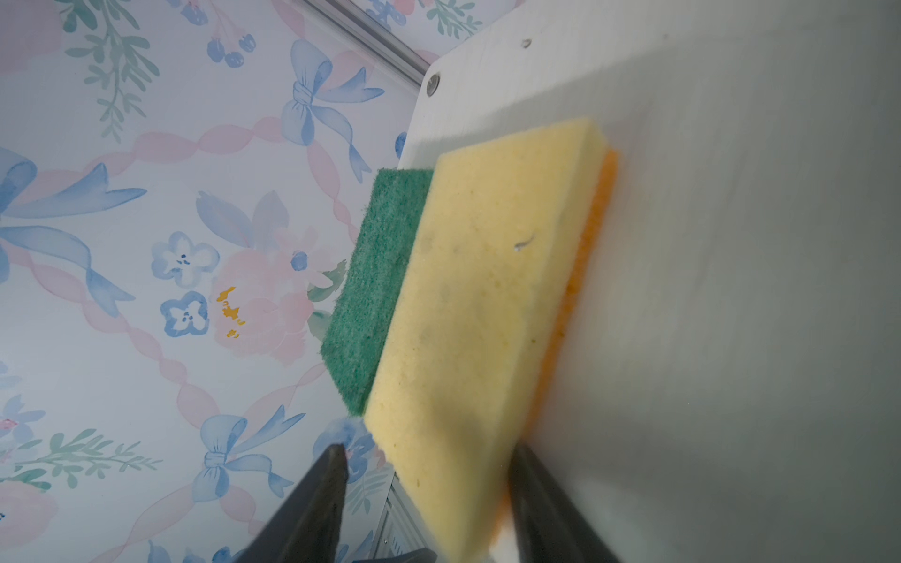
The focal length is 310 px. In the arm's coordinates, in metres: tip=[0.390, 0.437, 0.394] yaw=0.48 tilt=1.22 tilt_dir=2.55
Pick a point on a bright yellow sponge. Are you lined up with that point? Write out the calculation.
Bright yellow sponge: at (511, 192)
Where the gripper would land, going straight down: (440, 461)
Gap right in the image ~ 0.045 m
Gap up in the image ~ 0.068 m
Image right, in the arm's axes = (cos(yaw), sin(yaw)) = (cos(0.48), sin(0.48)) = (0.887, 0.462)
Image up, in the arm's axes = (-sin(yaw), cos(yaw)) = (-0.462, 0.887)
Move = gap right * image right + gap up * image up = 0.045 * (0.887, 0.462) + 0.068 * (-0.462, 0.887) = (0.008, 0.081) m
Target = tip + move = (0.390, 0.437) + (0.008, 0.081) = (0.398, 0.518) m
Length of the move = sqrt(0.008**2 + 0.081**2) = 0.081 m
Lined up (within 0.02 m)? 0.081 >= 0.02, so no
